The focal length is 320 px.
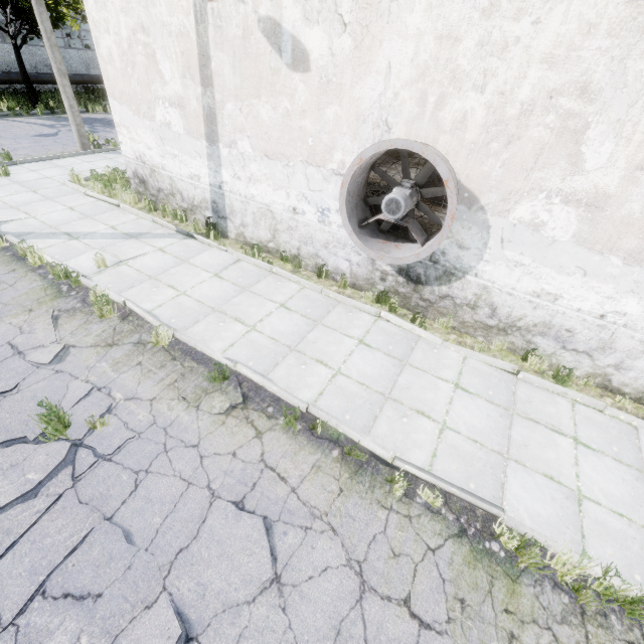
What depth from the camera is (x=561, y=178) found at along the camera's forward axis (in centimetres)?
506

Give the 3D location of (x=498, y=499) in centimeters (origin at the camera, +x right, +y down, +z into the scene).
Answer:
(246, 247, 448)

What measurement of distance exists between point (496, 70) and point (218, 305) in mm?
6362

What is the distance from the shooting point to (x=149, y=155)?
945 cm

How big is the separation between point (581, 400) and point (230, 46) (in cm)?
982

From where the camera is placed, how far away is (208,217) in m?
9.41

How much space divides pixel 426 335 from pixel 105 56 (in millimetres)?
10790

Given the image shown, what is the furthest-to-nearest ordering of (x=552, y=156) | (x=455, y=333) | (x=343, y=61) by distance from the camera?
(x=455, y=333)
(x=343, y=61)
(x=552, y=156)

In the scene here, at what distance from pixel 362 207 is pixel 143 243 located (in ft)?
19.8

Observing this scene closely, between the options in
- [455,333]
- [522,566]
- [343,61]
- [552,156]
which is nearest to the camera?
[522,566]

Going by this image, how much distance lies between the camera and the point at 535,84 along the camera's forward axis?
4.67m

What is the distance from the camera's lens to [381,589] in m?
3.50

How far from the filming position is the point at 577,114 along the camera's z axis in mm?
4621

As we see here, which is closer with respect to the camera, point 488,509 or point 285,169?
point 488,509

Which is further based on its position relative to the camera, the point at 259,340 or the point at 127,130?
the point at 127,130

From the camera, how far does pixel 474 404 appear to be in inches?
226

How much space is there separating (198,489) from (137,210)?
29.8ft

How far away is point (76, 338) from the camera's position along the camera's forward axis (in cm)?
589

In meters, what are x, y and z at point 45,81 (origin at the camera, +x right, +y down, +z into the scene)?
(-19.57, -17.07, 22.81)

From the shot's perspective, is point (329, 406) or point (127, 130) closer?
point (329, 406)

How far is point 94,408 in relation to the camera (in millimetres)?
4828

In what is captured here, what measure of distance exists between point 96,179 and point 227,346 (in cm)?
896

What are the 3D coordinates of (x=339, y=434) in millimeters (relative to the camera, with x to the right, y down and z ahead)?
(273, 1738, 4988)
